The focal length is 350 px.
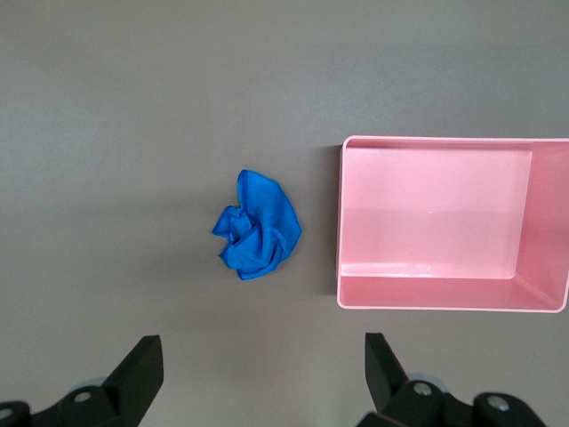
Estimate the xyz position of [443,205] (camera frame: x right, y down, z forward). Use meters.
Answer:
(0.256, -0.016, 0.559)

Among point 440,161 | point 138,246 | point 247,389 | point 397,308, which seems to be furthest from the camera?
point 247,389

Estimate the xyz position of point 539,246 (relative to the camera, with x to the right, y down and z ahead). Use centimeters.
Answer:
(39.2, 5.0, 52.8)

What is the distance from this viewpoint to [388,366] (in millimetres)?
119

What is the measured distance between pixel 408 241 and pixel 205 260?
34.5 cm

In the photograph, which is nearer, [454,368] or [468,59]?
[468,59]

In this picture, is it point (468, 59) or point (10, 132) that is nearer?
point (468, 59)

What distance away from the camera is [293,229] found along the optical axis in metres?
0.561

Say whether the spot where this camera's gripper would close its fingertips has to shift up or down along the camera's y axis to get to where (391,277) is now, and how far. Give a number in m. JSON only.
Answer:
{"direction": "down", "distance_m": 0.046}

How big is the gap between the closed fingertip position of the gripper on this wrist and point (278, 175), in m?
0.419

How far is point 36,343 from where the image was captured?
2.087ft

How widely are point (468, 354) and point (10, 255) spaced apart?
2.742 ft

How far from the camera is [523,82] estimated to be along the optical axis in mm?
522

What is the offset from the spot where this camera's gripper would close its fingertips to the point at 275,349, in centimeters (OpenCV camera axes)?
(-1.0, 18.3, 45.8)

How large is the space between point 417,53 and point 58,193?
627mm

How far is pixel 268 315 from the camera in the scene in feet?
2.003

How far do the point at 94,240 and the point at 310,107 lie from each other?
0.432 m

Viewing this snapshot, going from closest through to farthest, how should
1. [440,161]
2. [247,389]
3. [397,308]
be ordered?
[397,308] < [440,161] < [247,389]

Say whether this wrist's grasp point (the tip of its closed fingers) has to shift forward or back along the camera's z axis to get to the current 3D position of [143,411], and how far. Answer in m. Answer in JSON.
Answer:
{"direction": "back", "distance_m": 0.036}

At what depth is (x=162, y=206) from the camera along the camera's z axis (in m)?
0.580

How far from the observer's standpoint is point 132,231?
58.9 cm

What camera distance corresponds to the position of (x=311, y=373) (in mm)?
628

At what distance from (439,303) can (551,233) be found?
7.79 inches

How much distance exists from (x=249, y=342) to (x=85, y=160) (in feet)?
1.384

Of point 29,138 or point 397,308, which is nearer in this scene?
point 397,308

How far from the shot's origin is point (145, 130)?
1.824 ft

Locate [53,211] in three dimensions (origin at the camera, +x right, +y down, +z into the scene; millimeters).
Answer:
(-401, -6, 587)
